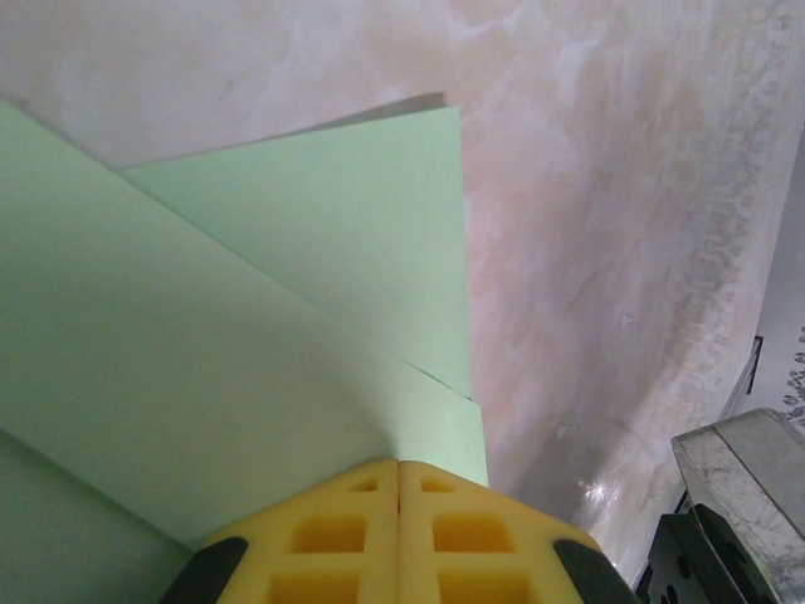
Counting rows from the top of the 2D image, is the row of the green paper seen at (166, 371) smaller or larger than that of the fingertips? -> smaller
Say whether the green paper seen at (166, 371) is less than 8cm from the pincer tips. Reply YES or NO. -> YES
